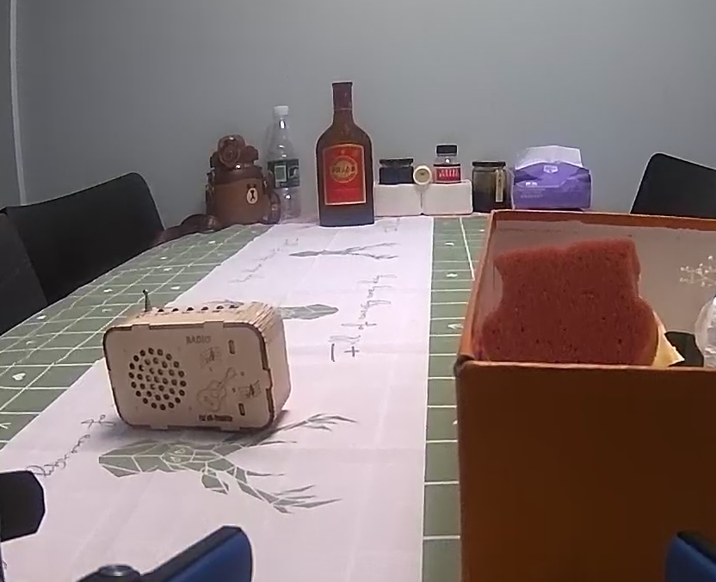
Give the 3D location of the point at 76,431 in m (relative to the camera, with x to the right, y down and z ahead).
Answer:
(-0.203, 0.092, 0.422)

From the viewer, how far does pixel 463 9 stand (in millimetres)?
1188

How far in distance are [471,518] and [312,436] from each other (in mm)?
212

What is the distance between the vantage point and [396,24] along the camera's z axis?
3.970 ft

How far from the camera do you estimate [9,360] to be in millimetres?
584

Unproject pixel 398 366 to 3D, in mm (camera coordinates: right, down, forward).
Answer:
(31, 57, 491)

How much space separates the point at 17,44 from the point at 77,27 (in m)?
0.177

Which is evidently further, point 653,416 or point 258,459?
point 258,459

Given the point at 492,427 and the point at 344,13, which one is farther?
the point at 344,13

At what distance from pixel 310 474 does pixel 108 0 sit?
1.294m

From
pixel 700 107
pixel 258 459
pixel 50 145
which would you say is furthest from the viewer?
pixel 50 145

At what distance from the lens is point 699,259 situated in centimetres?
42.1

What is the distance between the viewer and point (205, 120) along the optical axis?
129.7 centimetres

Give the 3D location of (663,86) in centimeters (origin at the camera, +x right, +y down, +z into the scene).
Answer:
(60.0, -43.8, 117.1)

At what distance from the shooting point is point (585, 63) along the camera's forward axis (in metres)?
1.182

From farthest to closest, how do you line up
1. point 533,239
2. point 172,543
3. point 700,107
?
point 700,107, point 533,239, point 172,543

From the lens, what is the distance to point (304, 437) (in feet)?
1.281

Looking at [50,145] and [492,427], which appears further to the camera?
[50,145]

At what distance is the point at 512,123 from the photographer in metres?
1.231

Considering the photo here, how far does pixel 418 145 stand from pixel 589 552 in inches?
45.11

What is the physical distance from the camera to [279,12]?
4.027 ft

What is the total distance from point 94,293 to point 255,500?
580 millimetres

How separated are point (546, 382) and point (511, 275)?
0.122m
